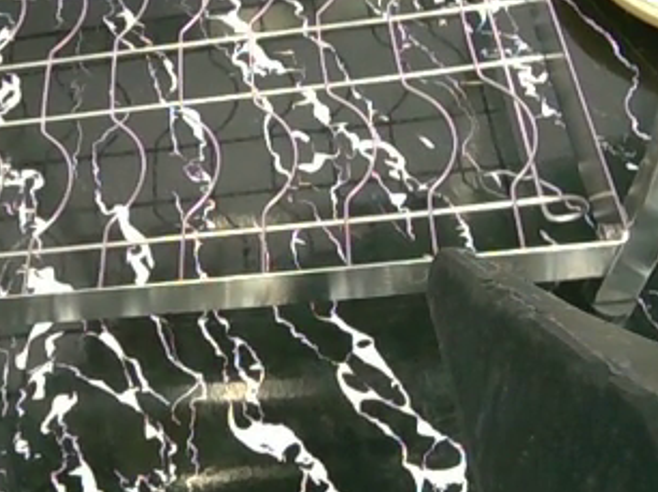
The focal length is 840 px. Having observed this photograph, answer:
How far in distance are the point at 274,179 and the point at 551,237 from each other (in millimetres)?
145

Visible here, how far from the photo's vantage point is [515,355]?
0.119m

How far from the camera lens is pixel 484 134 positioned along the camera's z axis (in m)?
0.469

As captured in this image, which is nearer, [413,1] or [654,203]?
[654,203]

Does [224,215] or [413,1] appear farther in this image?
[413,1]

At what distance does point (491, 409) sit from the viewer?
0.419 feet

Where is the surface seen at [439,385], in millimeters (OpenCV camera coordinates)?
(49, 63, 406)

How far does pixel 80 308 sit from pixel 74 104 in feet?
0.462

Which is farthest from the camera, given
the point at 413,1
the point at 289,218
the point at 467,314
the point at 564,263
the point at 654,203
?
the point at 413,1

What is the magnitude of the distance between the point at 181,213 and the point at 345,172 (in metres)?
0.092

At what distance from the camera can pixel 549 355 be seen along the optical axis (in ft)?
0.355

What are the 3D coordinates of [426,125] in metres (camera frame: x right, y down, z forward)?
(0.053, -0.068, 0.473)

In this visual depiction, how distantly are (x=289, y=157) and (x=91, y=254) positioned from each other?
4.79 inches

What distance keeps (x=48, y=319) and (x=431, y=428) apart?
19.8cm

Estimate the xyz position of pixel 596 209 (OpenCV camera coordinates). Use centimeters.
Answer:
(13.2, -2.0, 44.2)

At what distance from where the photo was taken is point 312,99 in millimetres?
487

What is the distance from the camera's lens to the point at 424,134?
0.471 m

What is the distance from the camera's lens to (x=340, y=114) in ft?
1.577

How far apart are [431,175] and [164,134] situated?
0.504 feet

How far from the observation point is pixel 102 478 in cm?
39.2

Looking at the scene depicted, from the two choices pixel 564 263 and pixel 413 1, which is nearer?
pixel 564 263

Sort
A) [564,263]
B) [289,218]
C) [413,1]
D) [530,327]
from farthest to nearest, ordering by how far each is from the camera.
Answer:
[413,1] > [289,218] > [564,263] > [530,327]

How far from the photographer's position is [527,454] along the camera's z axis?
0.379ft
